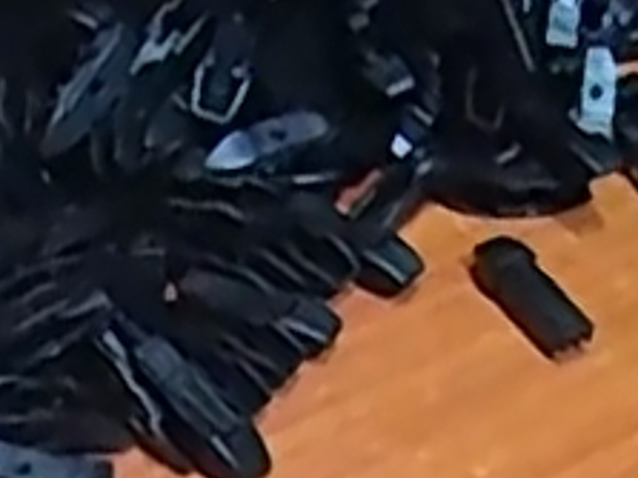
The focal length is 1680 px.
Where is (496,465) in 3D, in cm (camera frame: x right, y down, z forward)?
(5.4, 6.8, 50.5)

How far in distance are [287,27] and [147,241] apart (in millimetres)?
93

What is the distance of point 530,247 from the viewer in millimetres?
571

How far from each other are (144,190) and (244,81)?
0.053 metres

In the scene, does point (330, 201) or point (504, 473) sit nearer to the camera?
point (504, 473)

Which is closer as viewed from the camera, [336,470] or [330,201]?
[336,470]

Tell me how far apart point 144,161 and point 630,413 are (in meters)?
0.175

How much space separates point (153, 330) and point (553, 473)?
129 millimetres

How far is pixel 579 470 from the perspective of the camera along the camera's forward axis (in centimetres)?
50.4

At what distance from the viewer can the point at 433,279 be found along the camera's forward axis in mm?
560

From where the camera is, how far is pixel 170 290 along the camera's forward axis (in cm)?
55.3

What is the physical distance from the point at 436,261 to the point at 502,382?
2.19 inches

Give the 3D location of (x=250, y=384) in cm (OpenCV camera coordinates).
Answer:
(-2.1, 4.5, 51.2)

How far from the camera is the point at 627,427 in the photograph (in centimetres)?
52.0

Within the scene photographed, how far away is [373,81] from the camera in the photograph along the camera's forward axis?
58.9 centimetres

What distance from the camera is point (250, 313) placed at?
0.527m

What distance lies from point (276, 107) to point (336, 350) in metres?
0.093

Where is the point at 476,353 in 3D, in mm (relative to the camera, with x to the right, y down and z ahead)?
(51, 37, 539)

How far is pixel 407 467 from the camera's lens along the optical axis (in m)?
0.501

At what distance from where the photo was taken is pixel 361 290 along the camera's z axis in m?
0.553

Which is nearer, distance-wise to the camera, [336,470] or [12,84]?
[336,470]
